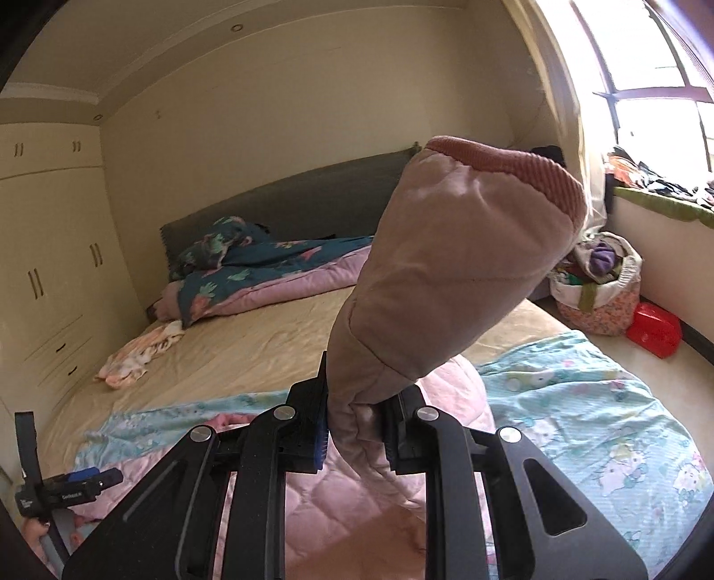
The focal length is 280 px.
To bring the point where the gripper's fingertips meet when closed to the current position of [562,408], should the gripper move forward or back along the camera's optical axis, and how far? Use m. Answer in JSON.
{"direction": "forward", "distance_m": 0.201}

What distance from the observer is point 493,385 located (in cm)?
44.2

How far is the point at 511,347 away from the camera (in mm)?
536

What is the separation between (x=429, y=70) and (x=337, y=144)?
107.2 centimetres

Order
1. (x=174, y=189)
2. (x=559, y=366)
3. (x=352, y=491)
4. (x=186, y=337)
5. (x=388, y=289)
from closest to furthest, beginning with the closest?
(x=388, y=289) → (x=352, y=491) → (x=559, y=366) → (x=186, y=337) → (x=174, y=189)

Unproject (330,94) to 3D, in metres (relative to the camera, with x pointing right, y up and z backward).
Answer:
(-0.197, 1.558, -1.750)

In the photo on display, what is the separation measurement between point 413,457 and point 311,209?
190.3 centimetres

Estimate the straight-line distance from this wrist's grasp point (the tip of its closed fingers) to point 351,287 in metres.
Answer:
1.03

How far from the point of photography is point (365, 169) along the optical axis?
1824 millimetres

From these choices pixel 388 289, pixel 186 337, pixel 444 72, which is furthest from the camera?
pixel 444 72

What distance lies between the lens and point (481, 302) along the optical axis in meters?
0.06

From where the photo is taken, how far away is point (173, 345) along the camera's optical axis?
106.1 cm

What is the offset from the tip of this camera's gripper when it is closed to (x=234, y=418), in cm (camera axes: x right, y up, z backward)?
(-25.2, -22.7, -35.8)

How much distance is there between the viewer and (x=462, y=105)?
1769mm

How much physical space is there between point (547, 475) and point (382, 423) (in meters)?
0.06

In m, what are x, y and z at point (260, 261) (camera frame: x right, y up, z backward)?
(-0.490, 0.158, -1.364)

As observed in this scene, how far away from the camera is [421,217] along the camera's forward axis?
0.237 feet

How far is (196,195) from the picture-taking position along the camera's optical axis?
76.65 inches

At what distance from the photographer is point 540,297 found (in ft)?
4.12

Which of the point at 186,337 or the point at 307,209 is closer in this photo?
the point at 186,337

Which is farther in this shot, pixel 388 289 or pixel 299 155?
pixel 299 155

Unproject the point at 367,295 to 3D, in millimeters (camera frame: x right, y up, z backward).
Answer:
(4, -1, -77)

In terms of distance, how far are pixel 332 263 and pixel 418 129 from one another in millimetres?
1448

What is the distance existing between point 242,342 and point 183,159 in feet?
6.43

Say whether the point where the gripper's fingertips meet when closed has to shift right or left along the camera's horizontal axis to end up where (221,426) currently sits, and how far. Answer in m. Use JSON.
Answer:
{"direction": "left", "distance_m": 0.272}

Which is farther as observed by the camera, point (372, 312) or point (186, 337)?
point (186, 337)

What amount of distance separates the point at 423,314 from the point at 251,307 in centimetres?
121.8
